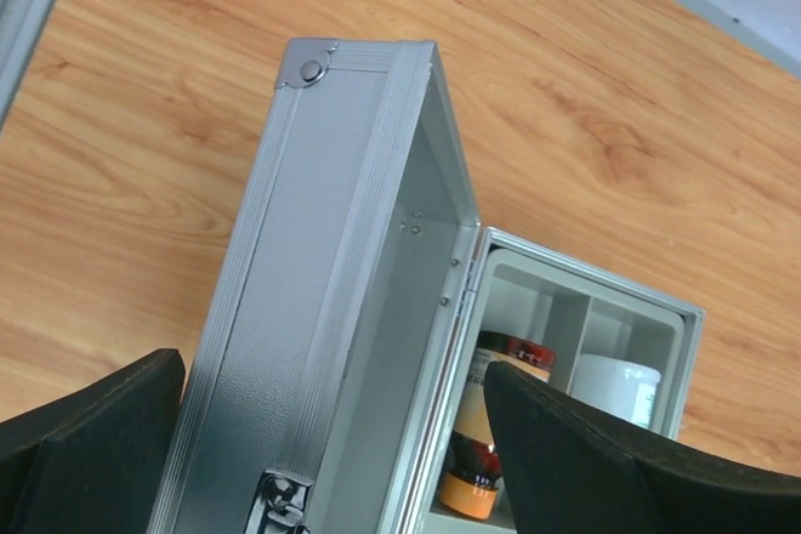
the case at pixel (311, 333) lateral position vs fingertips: Left by 5mm.
